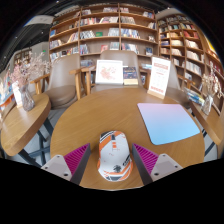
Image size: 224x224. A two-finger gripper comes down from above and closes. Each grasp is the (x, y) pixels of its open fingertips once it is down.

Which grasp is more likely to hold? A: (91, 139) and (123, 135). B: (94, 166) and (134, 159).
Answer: B

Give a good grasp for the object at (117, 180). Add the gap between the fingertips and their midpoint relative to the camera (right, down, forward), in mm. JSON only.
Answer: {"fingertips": [[94, 155], [132, 154]], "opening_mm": 84, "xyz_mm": [3, 96, 174]}

